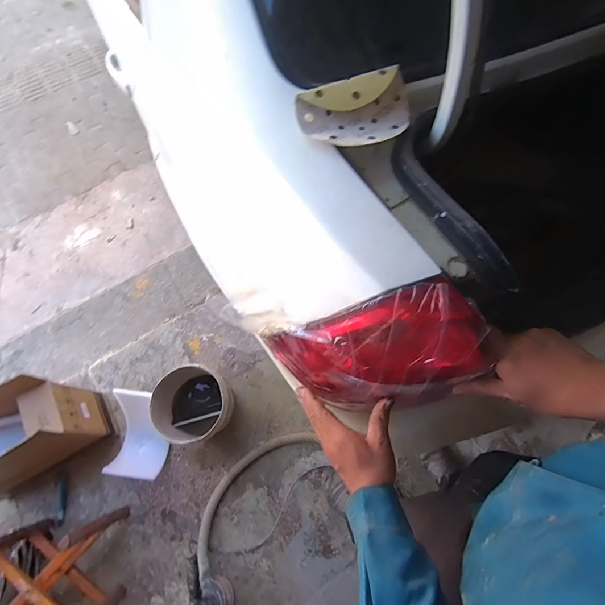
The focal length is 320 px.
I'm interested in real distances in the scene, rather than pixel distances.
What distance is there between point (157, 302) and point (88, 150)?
1513mm

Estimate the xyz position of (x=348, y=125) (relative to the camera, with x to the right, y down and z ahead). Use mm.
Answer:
(58, -220, 397)

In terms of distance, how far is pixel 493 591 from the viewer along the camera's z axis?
10.08 inches

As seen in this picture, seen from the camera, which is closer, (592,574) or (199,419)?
(592,574)

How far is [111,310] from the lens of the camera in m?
1.47

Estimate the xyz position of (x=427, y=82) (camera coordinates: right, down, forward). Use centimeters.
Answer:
(15.7, -27.6, 40.1)

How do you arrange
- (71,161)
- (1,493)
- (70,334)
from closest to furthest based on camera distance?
(1,493), (70,334), (71,161)

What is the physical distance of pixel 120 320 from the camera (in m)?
1.46

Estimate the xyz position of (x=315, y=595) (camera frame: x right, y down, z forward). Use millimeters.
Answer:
(47, 1026, 1119)

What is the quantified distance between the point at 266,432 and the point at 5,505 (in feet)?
3.34

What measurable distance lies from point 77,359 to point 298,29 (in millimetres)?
1572

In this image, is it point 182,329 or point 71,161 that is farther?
point 71,161

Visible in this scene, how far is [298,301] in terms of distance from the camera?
417mm

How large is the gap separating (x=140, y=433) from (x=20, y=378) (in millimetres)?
445

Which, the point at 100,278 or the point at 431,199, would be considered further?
the point at 100,278

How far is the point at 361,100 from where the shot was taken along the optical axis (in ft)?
1.27

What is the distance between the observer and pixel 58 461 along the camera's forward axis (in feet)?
3.87

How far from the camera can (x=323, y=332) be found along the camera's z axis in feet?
1.25

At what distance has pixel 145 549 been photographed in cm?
116.3

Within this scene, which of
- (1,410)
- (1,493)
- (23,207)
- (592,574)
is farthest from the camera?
(23,207)

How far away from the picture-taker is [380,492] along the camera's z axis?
16.07 inches

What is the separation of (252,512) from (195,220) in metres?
1.08
